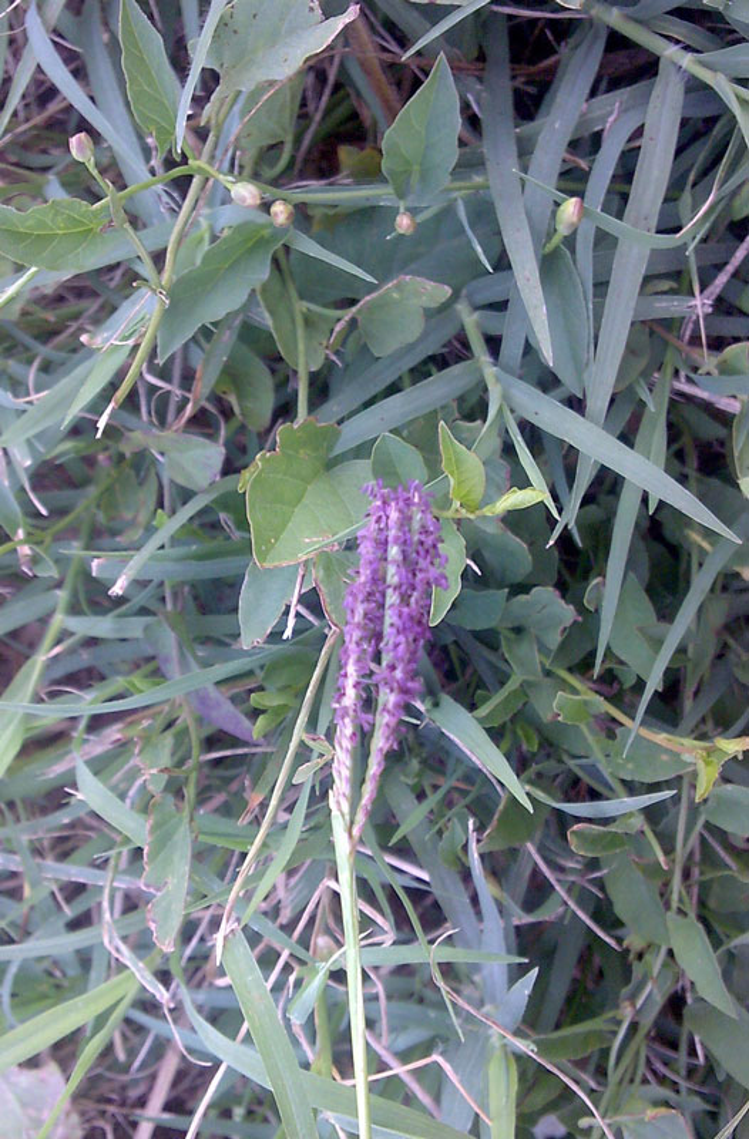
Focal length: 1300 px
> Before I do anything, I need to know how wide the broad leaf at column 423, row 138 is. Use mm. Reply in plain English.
I'd estimate 11 mm.
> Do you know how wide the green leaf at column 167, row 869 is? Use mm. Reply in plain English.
Probably around 7 mm.
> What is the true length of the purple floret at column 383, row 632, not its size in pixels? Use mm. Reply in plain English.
48 mm, roughly.
